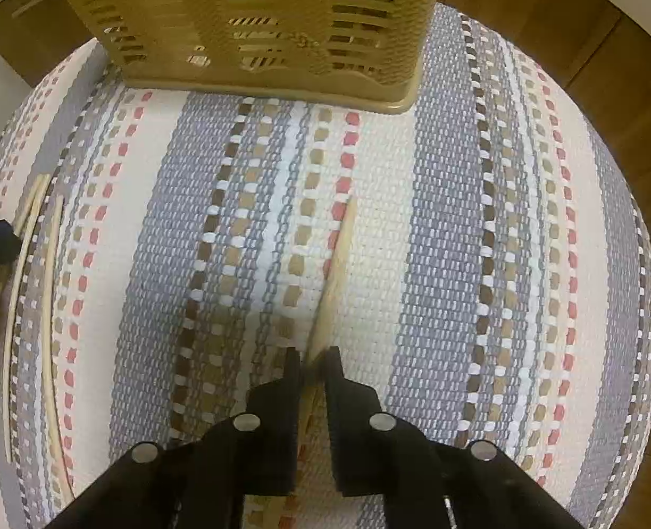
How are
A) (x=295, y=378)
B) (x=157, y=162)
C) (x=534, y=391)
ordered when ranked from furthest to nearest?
(x=157, y=162) → (x=534, y=391) → (x=295, y=378)

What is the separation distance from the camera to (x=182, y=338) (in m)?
0.13

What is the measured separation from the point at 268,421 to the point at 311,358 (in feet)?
0.16

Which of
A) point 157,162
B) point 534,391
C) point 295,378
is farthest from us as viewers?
point 157,162

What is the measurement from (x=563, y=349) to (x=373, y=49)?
0.16m

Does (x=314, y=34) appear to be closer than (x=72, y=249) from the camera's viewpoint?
Yes

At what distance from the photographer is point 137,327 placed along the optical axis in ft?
0.42

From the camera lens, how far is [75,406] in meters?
0.12

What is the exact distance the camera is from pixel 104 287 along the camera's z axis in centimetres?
13.3

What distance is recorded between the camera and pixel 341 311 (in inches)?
5.16

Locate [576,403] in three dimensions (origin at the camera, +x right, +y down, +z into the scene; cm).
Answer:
(13.0, 6.9, 12.0)

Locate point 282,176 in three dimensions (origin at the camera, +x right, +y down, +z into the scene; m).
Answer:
(-0.019, -0.040, 0.143)

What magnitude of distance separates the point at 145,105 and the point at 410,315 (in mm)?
184

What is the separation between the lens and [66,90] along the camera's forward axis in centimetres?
16.6

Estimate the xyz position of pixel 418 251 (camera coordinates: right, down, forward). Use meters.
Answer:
(0.040, -0.006, 0.136)

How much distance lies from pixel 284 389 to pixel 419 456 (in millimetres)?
45

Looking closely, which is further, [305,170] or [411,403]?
[305,170]

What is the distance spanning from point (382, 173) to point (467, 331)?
79 mm

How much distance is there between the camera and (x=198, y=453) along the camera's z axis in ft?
0.21

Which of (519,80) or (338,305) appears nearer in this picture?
(338,305)

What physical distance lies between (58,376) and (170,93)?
17.1 cm

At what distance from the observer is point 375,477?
0.07 metres

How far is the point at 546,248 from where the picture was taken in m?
0.14
